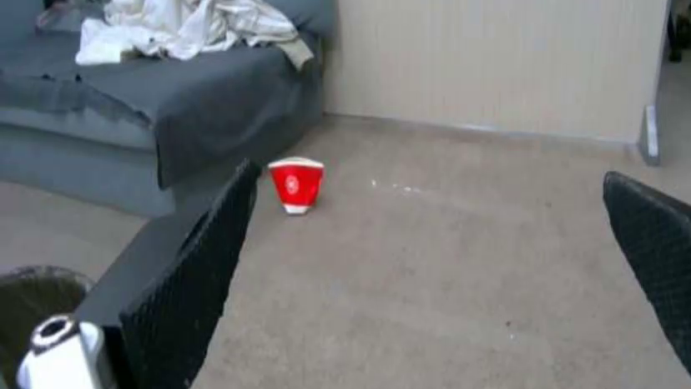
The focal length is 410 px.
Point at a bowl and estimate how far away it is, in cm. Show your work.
Position in the image: (296, 186)
Endpoints: (276, 192), (323, 176)
Size in the image = sqrt((323 - 276)**2 + (192 - 176)**2) = 50 px
True size ~ 13.1 cm
Depth = focal length * true size / size in the image = 410 * 13.1 / 50 = 107.4 cm
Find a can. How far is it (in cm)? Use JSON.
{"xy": [33, 300], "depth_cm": 49.1}
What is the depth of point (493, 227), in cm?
102.5
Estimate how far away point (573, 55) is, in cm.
133.3
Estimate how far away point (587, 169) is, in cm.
123.8
